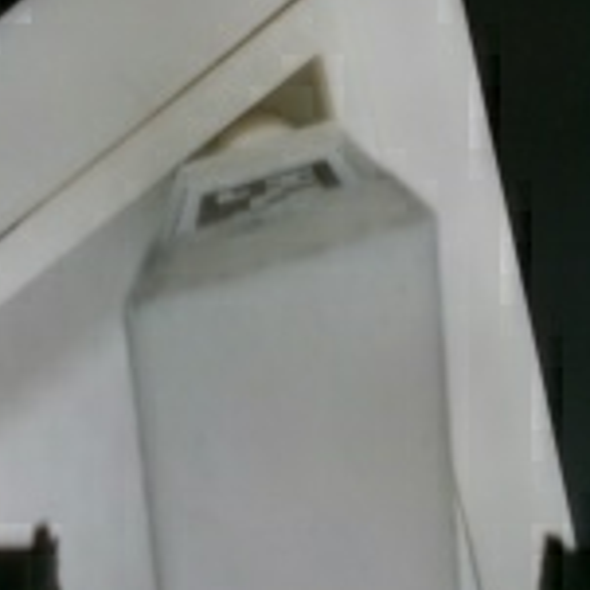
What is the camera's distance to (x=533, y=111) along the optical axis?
152 millimetres

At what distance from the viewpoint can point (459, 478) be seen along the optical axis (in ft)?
0.44

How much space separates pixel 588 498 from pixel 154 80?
0.415 ft

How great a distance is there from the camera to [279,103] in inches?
5.00

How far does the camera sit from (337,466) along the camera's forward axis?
6.3 centimetres

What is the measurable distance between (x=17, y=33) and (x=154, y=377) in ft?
0.24

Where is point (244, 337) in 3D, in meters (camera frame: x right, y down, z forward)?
(-0.005, 0.002, 0.060)

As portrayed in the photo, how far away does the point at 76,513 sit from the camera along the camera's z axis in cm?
15.5

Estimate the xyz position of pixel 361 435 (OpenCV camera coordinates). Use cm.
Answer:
(0.7, 0.8, 6.2)

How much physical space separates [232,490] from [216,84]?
2.62 inches

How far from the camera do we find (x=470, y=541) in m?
0.14

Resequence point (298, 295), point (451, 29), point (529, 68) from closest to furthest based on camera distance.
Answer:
point (298, 295) → point (451, 29) → point (529, 68)

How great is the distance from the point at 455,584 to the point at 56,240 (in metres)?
0.09

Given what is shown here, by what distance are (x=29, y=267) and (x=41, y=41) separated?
2.5cm

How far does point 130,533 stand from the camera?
0.16 m

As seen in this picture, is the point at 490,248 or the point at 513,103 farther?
the point at 513,103

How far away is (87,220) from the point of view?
120 mm

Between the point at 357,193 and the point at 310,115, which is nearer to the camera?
the point at 357,193

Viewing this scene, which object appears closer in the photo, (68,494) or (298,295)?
(298,295)

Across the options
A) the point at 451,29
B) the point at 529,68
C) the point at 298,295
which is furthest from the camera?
the point at 529,68

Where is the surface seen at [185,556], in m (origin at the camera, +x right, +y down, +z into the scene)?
(-0.011, 0.015, 0.063)

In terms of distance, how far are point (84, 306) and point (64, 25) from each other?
46 mm

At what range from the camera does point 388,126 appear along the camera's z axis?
0.12 m
